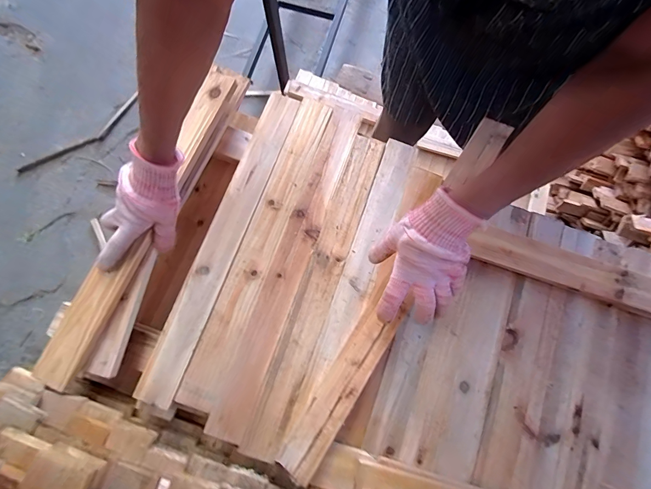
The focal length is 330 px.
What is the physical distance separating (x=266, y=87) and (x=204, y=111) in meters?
1.615

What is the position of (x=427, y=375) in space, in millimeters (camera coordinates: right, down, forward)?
(145, 187, 472)

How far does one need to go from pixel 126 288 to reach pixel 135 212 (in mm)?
110

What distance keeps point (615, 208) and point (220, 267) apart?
142.8 cm

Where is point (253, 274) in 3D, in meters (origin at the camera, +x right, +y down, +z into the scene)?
(-0.107, 0.044, 0.490)

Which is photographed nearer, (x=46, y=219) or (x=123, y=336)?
(x=123, y=336)

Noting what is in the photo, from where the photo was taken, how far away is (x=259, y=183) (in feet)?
1.691

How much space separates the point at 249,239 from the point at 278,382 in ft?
0.691

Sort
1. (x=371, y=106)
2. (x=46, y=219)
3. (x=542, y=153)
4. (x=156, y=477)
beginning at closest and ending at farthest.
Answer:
(x=542, y=153), (x=156, y=477), (x=371, y=106), (x=46, y=219)

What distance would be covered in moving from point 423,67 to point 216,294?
1.622 feet

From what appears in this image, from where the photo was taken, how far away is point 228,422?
1.466 ft

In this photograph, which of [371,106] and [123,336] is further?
[371,106]

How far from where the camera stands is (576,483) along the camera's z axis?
442 millimetres

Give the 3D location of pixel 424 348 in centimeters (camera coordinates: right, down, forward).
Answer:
(14.5, 15.2, 48.3)

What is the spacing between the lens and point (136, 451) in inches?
15.90

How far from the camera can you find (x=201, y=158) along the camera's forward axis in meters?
0.524

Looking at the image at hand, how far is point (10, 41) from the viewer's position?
191.7 cm

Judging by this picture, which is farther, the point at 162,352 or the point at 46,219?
the point at 46,219

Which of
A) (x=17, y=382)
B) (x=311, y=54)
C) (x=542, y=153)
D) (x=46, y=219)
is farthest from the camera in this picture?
(x=311, y=54)

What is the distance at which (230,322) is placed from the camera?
47.3 centimetres

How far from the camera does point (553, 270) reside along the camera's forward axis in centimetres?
48.8

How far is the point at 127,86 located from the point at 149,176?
6.251 feet

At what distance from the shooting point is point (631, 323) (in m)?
0.498
